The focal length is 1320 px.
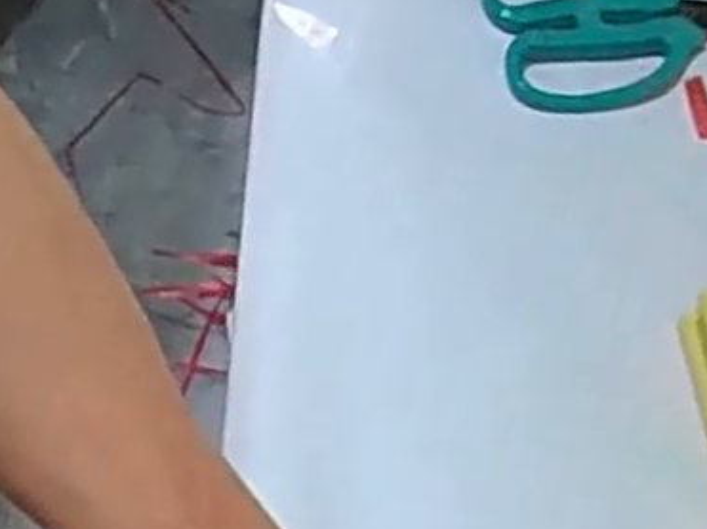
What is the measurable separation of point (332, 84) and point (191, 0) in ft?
4.286

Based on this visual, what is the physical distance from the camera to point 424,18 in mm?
561

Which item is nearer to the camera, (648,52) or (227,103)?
(648,52)

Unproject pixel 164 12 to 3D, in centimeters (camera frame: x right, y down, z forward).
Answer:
(-26.1, -34.9, 181.2)

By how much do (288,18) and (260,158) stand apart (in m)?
0.066

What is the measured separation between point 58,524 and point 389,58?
29.7 cm

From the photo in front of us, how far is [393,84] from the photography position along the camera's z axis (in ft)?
1.784

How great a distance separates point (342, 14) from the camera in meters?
0.560

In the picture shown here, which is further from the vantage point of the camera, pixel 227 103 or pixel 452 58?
pixel 227 103

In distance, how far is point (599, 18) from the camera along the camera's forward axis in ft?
1.801

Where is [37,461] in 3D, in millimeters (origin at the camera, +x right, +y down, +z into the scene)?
(-73, 45, 304)

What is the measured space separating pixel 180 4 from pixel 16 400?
1.559 metres

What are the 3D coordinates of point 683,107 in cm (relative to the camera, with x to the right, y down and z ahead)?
(13.3, -6.3, 53.5)

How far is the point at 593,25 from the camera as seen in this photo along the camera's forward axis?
547mm

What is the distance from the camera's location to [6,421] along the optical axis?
0.307 meters

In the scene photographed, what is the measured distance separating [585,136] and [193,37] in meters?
1.319

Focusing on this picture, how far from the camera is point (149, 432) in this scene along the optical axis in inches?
12.11

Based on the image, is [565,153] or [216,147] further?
[216,147]

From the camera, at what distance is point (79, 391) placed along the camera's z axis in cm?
30.2

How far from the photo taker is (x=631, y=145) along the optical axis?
52.6 centimetres
